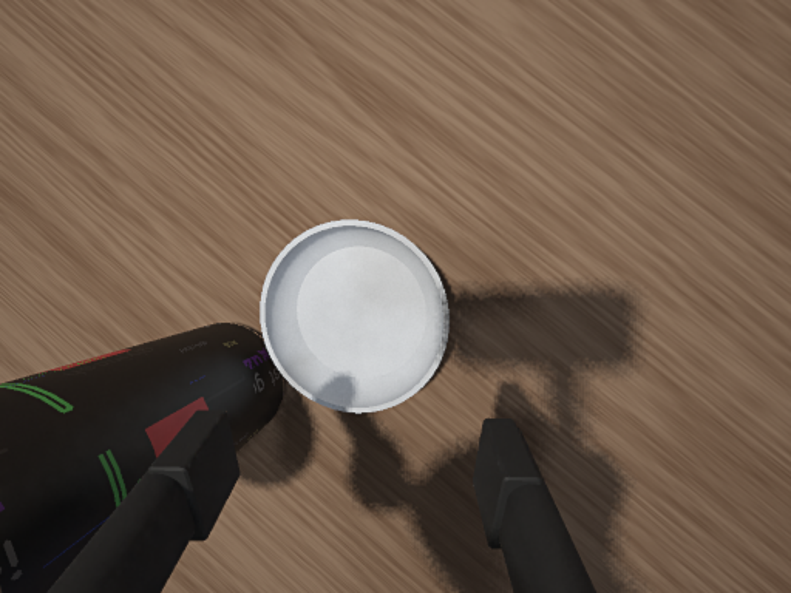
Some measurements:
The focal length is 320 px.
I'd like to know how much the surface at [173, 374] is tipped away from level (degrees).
90
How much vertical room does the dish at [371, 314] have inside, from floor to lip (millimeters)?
16
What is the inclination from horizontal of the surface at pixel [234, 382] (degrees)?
90
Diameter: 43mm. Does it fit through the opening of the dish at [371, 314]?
yes
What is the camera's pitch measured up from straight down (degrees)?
12
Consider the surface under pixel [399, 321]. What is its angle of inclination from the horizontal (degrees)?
0
